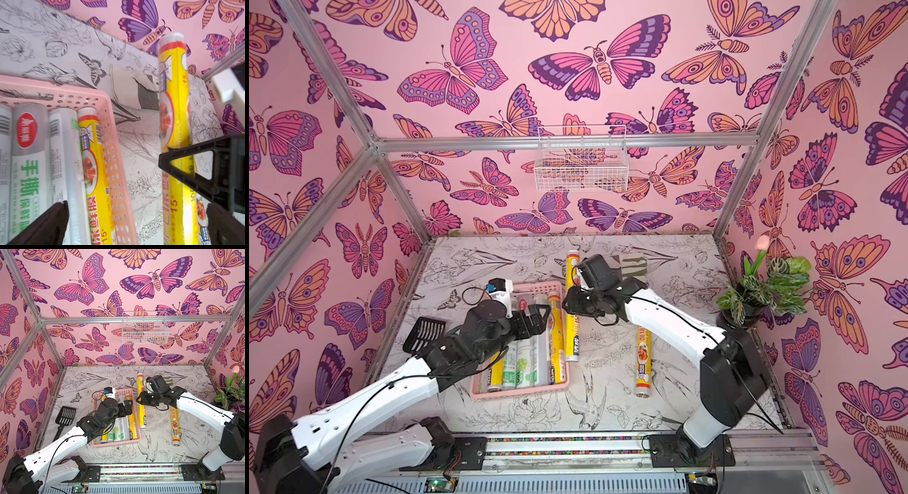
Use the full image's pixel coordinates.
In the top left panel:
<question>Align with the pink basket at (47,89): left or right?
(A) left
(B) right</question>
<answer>A</answer>
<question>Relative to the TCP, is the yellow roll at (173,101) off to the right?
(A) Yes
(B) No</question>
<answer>A</answer>
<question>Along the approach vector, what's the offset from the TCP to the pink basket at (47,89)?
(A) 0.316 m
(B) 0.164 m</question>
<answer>B</answer>
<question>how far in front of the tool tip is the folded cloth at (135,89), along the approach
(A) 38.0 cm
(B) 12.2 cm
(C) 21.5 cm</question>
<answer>A</answer>
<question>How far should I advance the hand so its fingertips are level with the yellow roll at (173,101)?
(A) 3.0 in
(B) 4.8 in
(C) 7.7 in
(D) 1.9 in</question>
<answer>B</answer>
